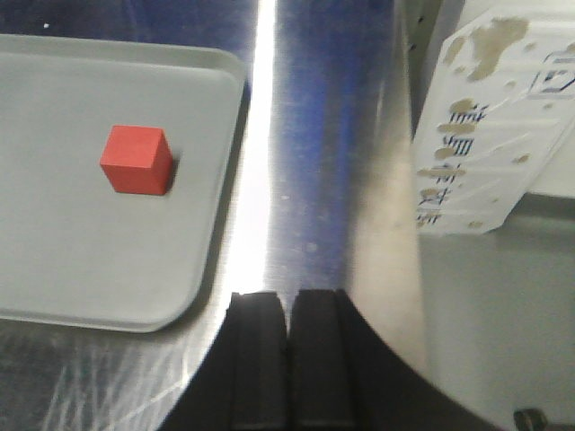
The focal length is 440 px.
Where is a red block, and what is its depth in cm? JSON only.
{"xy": [137, 156], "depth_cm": 30.3}
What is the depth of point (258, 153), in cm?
35.4
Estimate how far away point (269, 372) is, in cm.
8.4
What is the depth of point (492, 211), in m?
1.17
